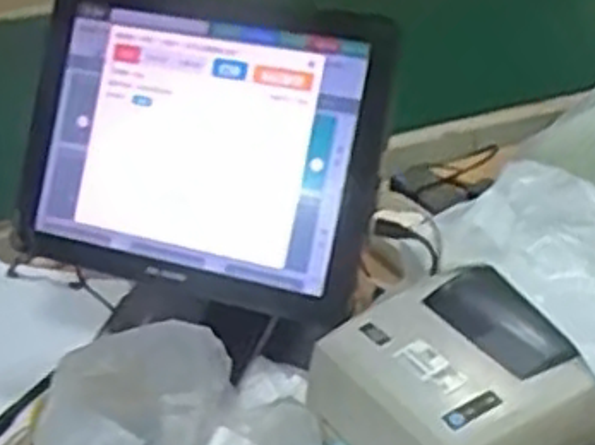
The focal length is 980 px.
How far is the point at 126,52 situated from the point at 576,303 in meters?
0.463

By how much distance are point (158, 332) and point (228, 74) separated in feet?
0.812

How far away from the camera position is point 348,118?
2.869 ft

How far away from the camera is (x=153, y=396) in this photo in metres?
0.820

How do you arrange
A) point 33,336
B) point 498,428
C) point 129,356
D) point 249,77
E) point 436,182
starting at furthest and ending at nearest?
1. point 436,182
2. point 33,336
3. point 249,77
4. point 129,356
5. point 498,428

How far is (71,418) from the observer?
2.577 feet

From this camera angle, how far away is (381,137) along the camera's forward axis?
0.910 metres

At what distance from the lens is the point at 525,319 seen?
0.853 m

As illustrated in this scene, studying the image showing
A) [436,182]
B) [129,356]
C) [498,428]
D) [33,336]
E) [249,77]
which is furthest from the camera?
[436,182]

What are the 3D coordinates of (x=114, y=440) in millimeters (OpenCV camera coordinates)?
(-150, 179, 796)

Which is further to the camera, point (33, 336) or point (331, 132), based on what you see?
point (33, 336)

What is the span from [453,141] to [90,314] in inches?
27.11

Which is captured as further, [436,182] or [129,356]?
[436,182]

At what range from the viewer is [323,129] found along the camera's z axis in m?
0.872

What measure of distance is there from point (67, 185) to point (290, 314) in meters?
0.248

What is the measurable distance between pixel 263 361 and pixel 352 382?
0.172 m

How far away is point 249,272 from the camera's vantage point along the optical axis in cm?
88.2

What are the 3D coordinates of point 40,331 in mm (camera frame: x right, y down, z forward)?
(-266, 113, 1007)

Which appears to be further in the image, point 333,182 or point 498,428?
point 333,182

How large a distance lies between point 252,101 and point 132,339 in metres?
0.248

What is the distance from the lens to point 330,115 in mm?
865

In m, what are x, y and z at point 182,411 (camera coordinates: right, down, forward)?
(-0.098, 0.161, 0.828)

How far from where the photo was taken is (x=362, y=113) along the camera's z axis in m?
0.883
